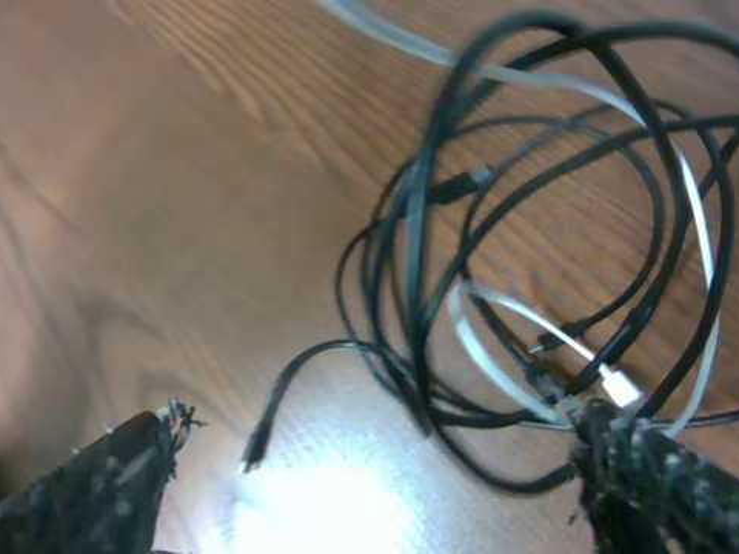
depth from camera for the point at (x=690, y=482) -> Somewhere near 7 centimetres.
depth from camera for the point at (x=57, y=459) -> Somewhere near 39 centimetres.
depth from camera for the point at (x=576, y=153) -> Somewhere near 32 centimetres.
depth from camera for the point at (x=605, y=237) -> Somewhere near 30 centimetres.
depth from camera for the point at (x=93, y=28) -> Somewhere near 52 centimetres.
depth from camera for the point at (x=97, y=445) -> Somewhere near 8 centimetres.
